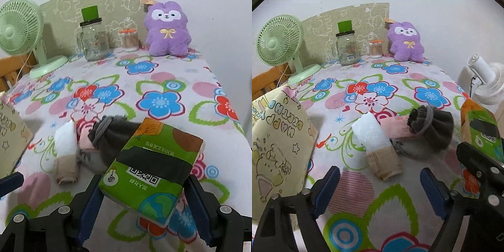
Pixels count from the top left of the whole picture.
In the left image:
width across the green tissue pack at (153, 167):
4.9 cm
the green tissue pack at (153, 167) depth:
10.8 cm
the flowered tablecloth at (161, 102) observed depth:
26.5 cm
